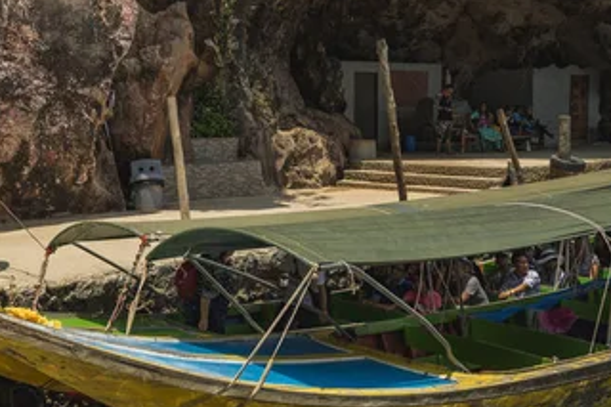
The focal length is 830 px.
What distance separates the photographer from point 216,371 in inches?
211

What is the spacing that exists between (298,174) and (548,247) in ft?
24.8

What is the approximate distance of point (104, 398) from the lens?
4.86 metres

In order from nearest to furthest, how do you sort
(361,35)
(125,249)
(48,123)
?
(125,249) → (48,123) → (361,35)

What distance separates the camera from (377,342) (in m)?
7.10

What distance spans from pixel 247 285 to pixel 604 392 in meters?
4.43

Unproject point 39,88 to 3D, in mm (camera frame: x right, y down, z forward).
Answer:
(-3565, -1534, 11115)

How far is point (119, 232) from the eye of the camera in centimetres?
632

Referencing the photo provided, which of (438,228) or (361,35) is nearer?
(438,228)

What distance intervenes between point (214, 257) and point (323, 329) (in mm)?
1803

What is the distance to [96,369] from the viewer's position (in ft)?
15.0

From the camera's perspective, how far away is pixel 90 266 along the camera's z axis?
855 centimetres

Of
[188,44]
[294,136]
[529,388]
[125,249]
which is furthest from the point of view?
[294,136]

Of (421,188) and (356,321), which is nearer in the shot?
(356,321)

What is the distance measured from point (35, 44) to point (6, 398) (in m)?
5.43

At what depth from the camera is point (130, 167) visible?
12.7 metres

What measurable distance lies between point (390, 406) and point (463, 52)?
18.2 meters

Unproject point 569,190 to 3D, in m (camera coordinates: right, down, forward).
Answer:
(2.61, -0.13, 8.17)

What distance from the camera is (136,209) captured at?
12472 mm

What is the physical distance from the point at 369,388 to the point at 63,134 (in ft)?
24.2

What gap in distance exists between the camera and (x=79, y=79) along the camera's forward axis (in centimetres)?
1161

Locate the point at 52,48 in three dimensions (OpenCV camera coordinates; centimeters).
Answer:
(-347, -212, 1137)

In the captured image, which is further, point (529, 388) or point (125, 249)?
point (125, 249)
